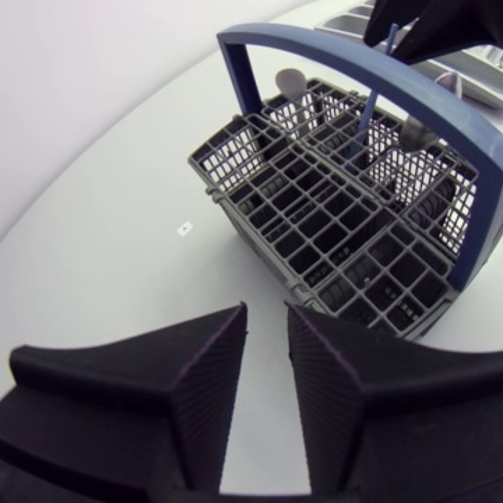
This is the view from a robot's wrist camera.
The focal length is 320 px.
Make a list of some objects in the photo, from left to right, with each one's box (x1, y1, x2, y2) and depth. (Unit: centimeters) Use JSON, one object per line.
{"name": "spoon", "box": [275, 68, 310, 138], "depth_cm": 25.8}
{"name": "spoon", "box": [398, 71, 462, 154], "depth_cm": 13.5}

